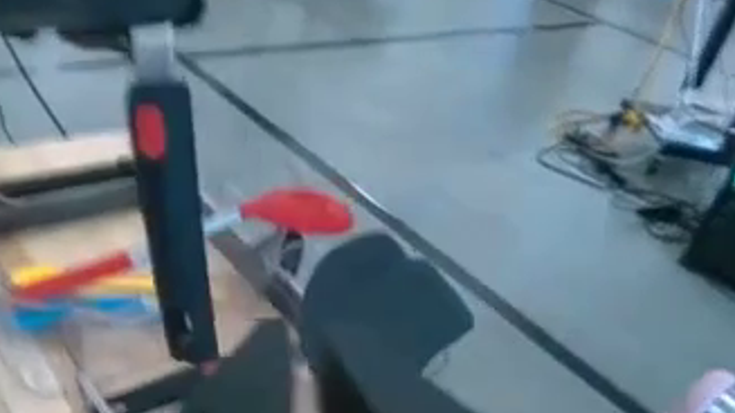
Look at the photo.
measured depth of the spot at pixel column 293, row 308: 69.6cm
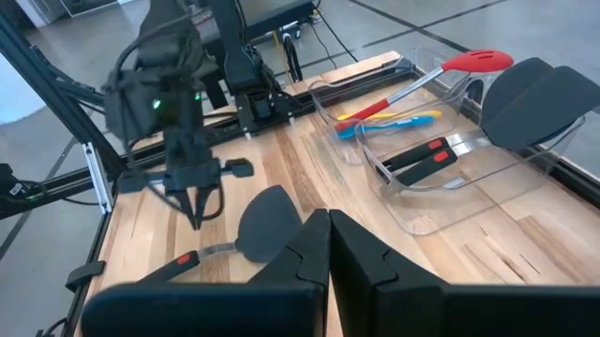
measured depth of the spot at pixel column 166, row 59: 35.5cm
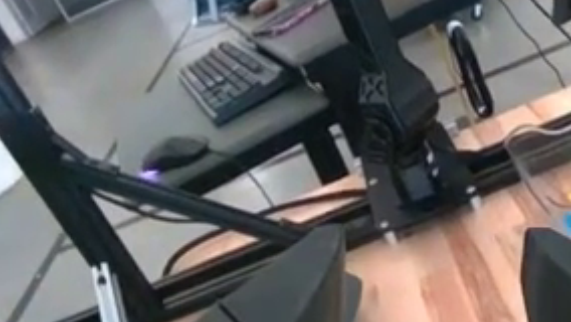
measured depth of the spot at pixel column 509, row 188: 74.3cm
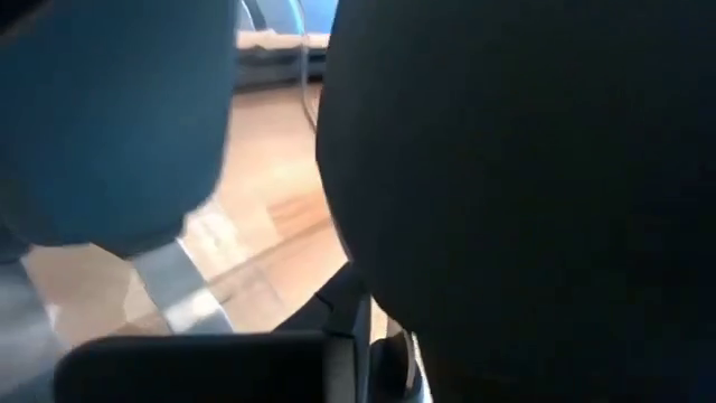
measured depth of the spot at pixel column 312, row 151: 25.5cm
